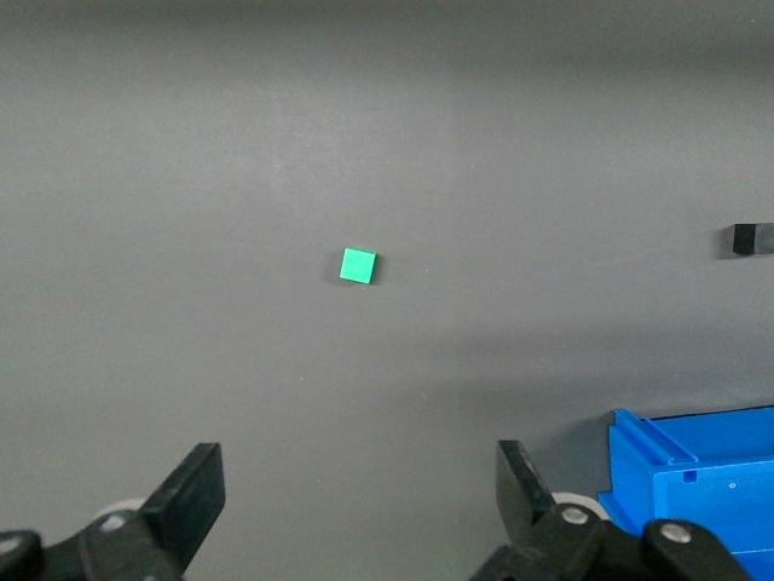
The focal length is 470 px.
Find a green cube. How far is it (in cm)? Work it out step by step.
Pixel: (357, 265)
Endpoints: (342, 261), (376, 270)
Apparent size = sqrt((376 - 342)^2 + (270 - 261)^2) = 35 px
True size: about 4.1 cm
Distance from the camera = focal length * true size / apparent size = 470 * 4.1 / 35 = 55.1 cm
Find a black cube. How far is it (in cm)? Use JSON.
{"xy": [751, 239], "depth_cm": 53.6}
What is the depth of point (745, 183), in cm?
55.1
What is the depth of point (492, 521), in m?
0.633
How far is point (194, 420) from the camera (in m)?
0.619
